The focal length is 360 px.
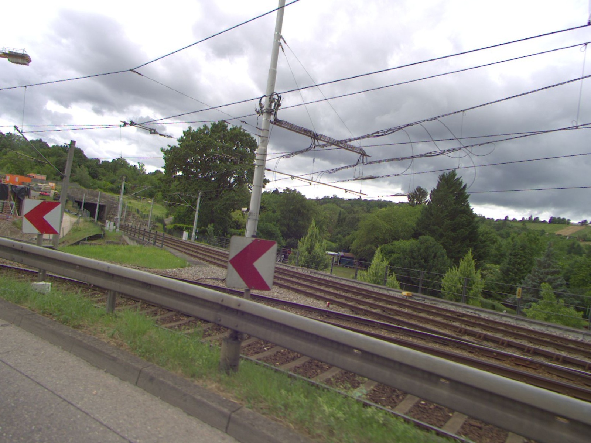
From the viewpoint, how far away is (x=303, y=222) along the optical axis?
67.0m

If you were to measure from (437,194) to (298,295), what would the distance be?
192ft

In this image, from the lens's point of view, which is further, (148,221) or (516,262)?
(148,221)

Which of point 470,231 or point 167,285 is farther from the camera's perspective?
point 470,231

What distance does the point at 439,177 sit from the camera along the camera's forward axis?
67.1 metres

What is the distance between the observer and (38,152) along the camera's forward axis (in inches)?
740

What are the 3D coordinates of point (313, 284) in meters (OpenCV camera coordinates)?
(0.94, 3.10, 18.71)

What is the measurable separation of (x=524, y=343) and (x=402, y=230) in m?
54.9

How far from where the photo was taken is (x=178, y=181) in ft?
222

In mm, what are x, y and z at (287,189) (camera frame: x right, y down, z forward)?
(-1475, -5837, 68677)

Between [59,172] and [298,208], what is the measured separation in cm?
5084

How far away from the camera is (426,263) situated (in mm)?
52709

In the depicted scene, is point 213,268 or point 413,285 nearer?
point 213,268

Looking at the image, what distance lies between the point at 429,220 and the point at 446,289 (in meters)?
24.3

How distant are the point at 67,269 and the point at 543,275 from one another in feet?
170

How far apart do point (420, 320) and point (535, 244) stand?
6270 cm

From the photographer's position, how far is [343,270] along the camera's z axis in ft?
225

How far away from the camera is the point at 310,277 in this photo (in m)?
22.0

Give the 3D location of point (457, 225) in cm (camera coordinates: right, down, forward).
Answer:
(2751, 60, 6225)

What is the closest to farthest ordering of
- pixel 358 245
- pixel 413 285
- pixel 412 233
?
pixel 413 285
pixel 412 233
pixel 358 245

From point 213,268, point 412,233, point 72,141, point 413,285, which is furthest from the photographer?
point 412,233

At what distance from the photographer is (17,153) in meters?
18.0

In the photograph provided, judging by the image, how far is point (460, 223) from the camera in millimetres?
61875
